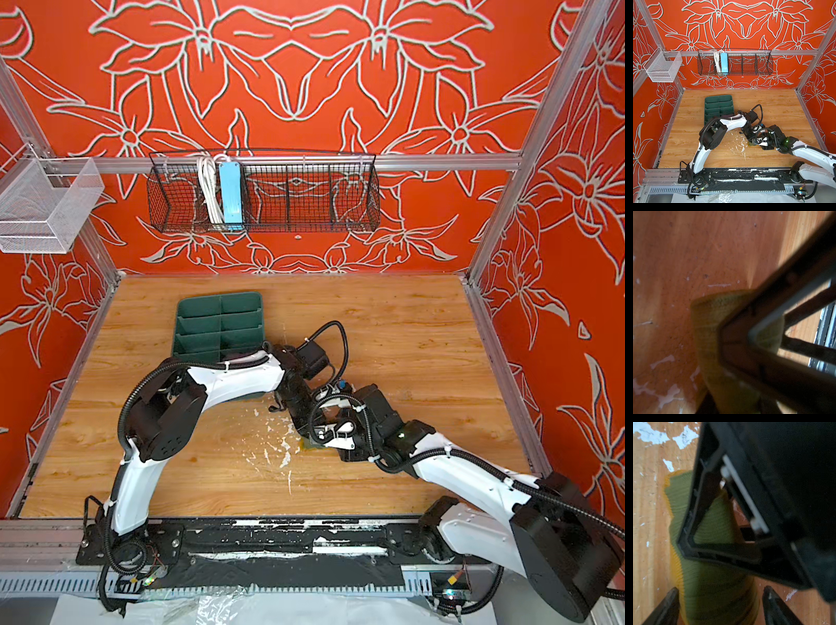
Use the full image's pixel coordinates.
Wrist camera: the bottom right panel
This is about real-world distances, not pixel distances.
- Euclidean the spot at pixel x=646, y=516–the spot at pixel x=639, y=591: 5.6 centimeters
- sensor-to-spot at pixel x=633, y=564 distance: 9.7 centimeters
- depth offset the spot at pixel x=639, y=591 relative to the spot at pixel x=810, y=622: -12.5 centimeters
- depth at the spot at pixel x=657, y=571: 10.6 centimeters
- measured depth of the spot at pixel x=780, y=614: 7.4 centimeters
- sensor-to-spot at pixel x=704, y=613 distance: 8.6 centimeters
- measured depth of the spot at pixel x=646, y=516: 10.1 centimeters
